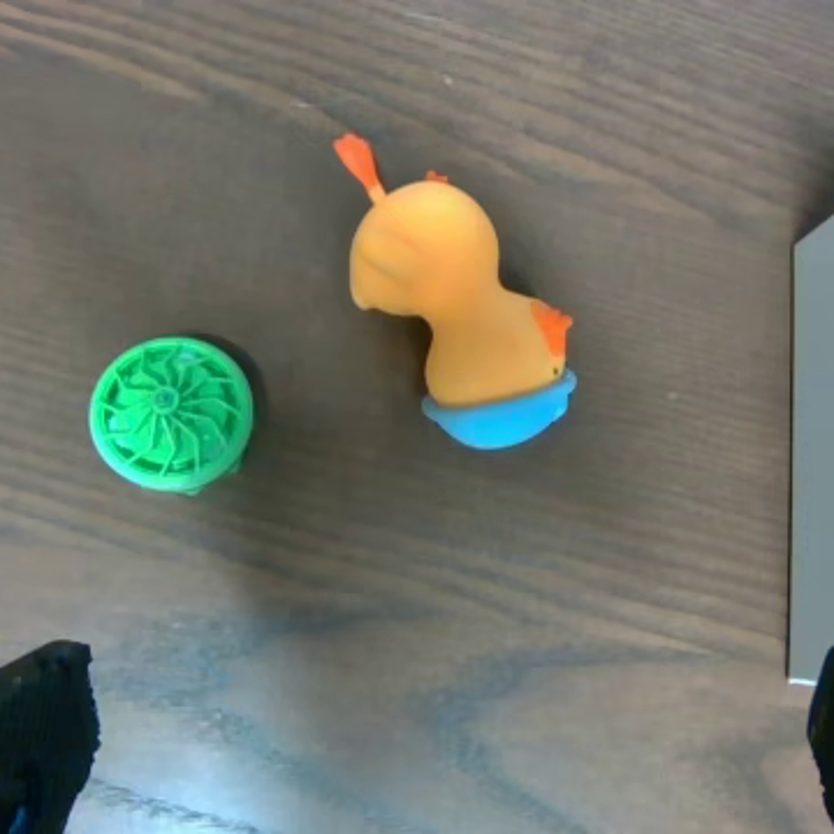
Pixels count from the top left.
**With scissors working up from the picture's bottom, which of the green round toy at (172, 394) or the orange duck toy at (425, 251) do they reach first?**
The green round toy.

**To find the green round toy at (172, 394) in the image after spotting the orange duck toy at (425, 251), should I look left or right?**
Left.

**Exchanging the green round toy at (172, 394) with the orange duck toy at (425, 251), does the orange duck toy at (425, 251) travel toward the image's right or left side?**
Left.

